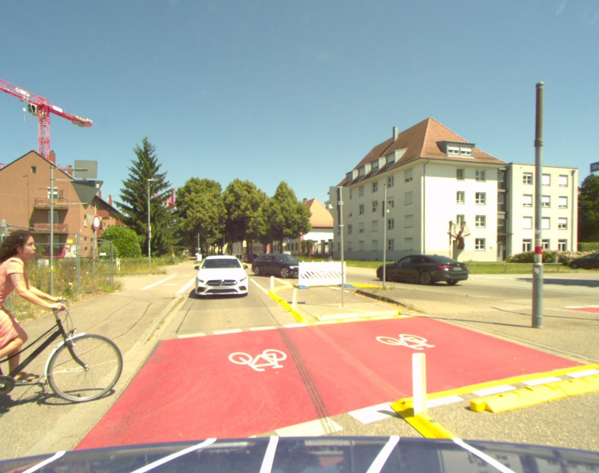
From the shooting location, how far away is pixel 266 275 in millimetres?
23779

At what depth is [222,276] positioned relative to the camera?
466 inches

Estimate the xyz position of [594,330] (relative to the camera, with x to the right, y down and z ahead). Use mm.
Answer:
(6063, 1955, 7723)

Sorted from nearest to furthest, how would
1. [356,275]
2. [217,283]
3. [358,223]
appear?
[217,283], [356,275], [358,223]

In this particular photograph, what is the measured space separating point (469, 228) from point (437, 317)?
124 ft

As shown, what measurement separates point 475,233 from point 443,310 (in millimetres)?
37392

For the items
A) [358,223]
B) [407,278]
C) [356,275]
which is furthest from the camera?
[358,223]

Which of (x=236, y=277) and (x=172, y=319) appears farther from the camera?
(x=236, y=277)

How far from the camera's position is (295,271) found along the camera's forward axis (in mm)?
20104

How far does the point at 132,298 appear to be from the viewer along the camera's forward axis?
39.4ft

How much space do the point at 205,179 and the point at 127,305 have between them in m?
71.8

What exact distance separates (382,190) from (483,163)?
39.5ft

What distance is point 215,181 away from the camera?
78.9 metres

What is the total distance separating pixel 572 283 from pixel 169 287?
792 inches

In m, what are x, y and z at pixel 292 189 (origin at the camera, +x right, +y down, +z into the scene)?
(-1.17, -6.33, 48.92)

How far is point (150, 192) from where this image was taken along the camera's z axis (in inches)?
1960

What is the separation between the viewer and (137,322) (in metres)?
7.78

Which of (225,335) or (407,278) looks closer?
(225,335)

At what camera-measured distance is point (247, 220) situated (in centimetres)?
7626

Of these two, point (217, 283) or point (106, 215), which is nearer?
point (217, 283)

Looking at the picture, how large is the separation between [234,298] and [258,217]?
56736mm

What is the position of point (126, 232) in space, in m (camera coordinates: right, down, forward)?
(-22.76, -0.55, 45.02)

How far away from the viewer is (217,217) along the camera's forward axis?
214ft
